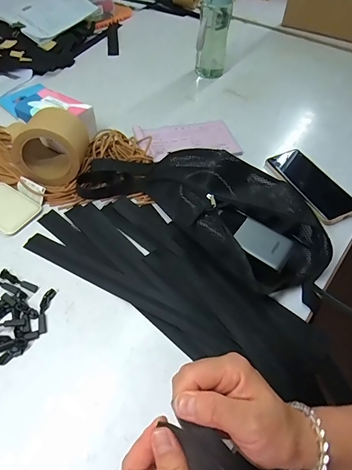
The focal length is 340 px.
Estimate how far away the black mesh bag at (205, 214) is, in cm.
52.7
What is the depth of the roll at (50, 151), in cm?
56.0
